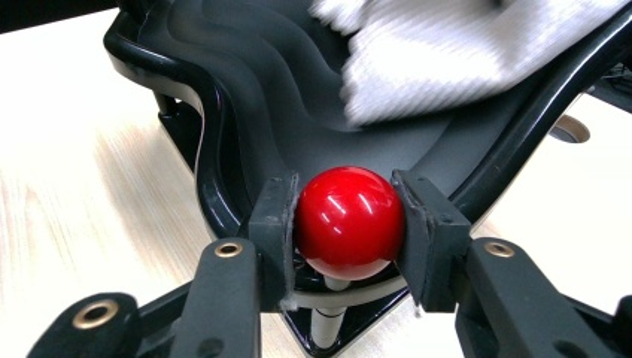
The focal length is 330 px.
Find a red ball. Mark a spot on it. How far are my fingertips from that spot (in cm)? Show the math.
Where the fingertips would meet: pixel (341, 197), depth: about 11.2 cm
Red ball: pixel (348, 221), depth: about 8.0 cm
Ahead = object depth - fingertip depth = 8.0 - 11.2 = -3.2 cm
Right of the fingertips: about -0.1 cm
Down from the fingertips: about 0.4 cm
Total distance = sqrt(ahead^2 + right^2 + down^2) = sqrt((-3.2)^2 + (-0.1)^2 + 0.4^2) = 3.2 cm
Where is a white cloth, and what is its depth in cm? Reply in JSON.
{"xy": [455, 55], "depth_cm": 14.6}
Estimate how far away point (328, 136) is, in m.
0.17
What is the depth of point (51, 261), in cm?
22.8
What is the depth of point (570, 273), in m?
0.23
